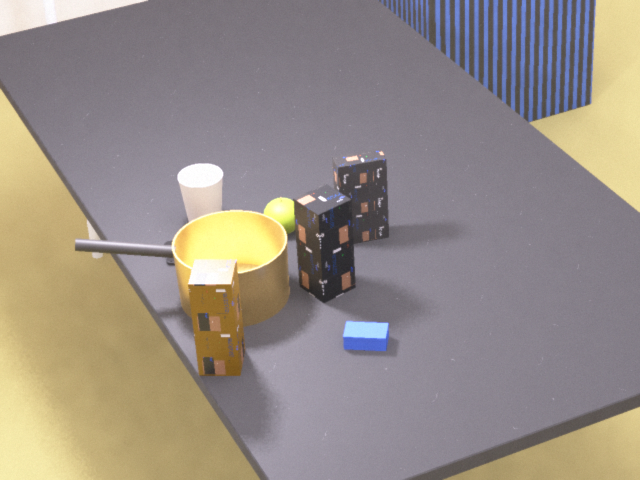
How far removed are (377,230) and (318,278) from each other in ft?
0.712

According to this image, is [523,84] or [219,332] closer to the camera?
[219,332]

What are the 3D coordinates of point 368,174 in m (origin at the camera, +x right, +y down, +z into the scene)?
(0.087, -0.118, 2.888)

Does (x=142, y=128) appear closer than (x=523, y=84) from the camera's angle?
Yes

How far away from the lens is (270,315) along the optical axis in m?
2.782

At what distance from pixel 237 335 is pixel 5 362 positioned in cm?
128.2

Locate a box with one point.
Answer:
(324, 242)

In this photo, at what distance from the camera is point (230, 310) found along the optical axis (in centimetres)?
257.8

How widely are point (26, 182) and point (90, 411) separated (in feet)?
3.431

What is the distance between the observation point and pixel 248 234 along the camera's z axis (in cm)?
288.5

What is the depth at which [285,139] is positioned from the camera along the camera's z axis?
129.84 inches

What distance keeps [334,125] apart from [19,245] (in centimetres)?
118.1

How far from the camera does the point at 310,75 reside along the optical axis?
3.527m

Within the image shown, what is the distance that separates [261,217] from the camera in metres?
2.851

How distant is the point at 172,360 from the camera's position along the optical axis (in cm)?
371.6

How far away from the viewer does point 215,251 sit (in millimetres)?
2899

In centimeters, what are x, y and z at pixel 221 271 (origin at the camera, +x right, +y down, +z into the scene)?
(-15.9, 5.1, 258.1)

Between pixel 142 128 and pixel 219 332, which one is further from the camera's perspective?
pixel 142 128
